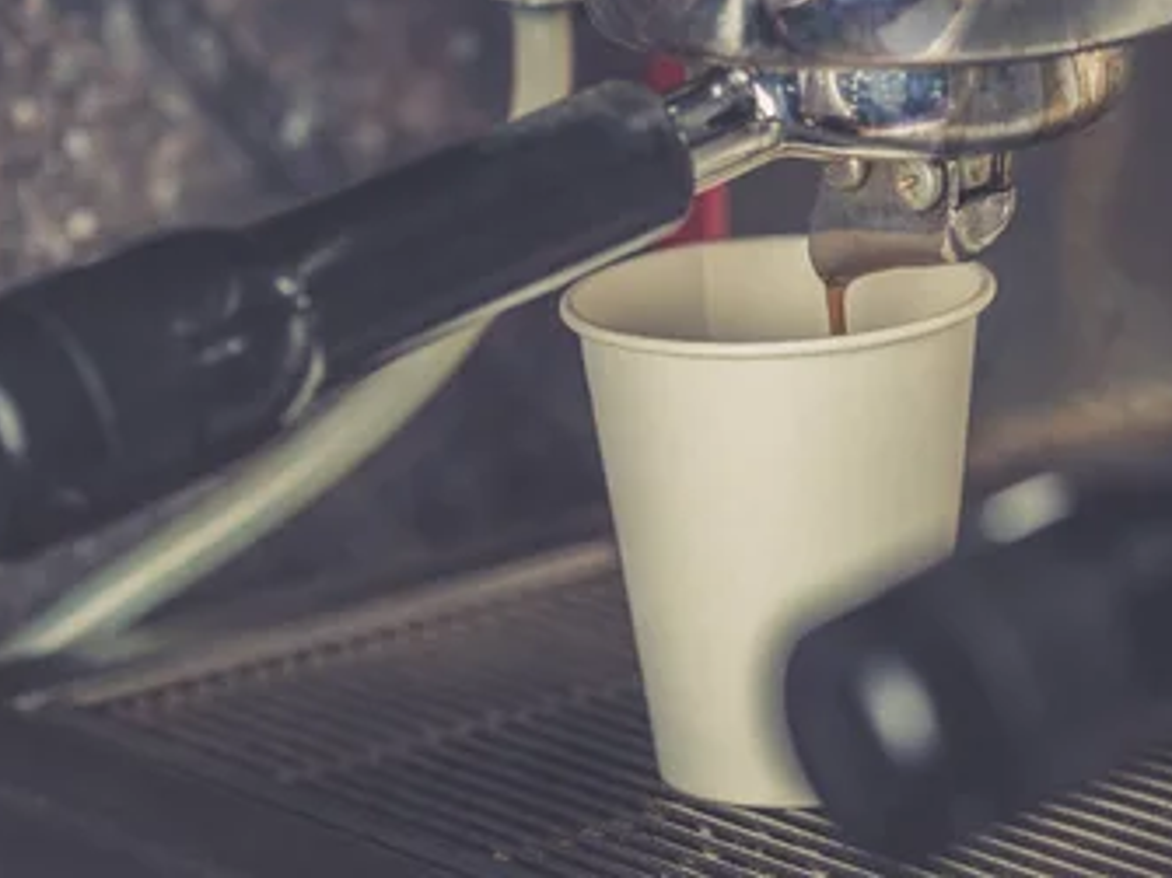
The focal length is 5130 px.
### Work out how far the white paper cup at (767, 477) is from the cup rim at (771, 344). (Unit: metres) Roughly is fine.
Around 0.02 metres.

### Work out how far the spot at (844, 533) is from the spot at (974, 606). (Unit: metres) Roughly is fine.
Around 0.24 metres.

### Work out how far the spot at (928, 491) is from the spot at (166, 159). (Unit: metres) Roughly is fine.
Around 0.19 metres.

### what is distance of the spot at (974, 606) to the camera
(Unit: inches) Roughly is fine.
Roughly 22 inches from the viewpoint.

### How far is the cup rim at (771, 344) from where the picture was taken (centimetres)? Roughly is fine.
80 centimetres from the camera.

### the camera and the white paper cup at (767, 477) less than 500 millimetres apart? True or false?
False

